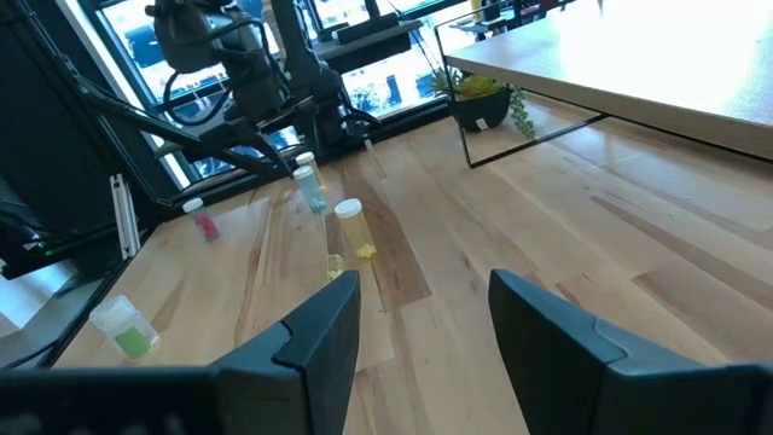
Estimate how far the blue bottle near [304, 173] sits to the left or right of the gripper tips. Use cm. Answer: From here, 13.1 cm left.
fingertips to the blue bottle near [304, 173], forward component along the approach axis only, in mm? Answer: 415 mm along the approach axis.
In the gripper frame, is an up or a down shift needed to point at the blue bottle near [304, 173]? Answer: The gripper should go down.
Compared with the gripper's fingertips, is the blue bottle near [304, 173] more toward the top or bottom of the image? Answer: The blue bottle near [304, 173] is nearer the top of the image than the gripper's fingertips.
